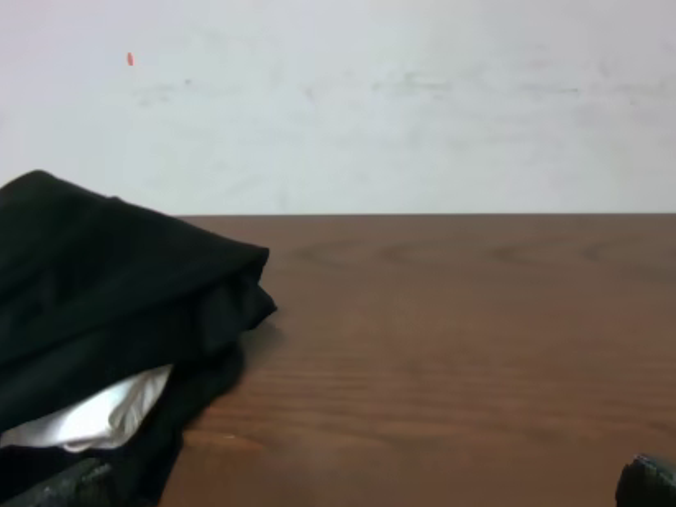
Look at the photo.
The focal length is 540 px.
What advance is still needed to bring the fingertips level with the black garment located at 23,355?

approx. 12.9cm

